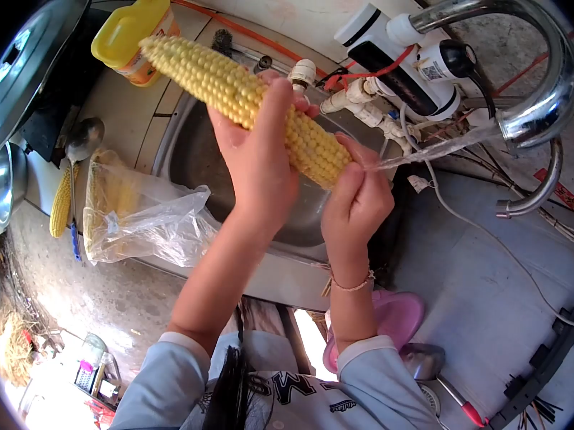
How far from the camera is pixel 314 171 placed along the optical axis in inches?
7.08

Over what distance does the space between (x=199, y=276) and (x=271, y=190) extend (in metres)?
0.129

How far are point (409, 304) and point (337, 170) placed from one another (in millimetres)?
672

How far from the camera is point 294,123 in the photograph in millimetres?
151

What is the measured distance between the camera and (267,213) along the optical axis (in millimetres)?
166

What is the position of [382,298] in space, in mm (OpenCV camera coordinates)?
(263, 229, 539)

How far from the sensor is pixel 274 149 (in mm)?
139

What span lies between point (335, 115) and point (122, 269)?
147.5 centimetres

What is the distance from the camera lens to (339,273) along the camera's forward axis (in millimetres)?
241

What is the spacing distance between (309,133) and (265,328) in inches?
18.42

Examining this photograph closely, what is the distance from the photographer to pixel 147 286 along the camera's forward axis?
1147mm

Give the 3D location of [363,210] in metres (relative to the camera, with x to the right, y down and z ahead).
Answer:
(0.064, -0.004, 0.180)

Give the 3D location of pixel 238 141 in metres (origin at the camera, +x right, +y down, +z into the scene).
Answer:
(-0.036, -0.054, 0.154)

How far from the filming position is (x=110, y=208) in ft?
1.135

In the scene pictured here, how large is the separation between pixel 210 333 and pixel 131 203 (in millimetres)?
309

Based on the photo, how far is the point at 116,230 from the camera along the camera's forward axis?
33.4 centimetres

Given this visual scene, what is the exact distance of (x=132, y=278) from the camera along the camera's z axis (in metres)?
1.163
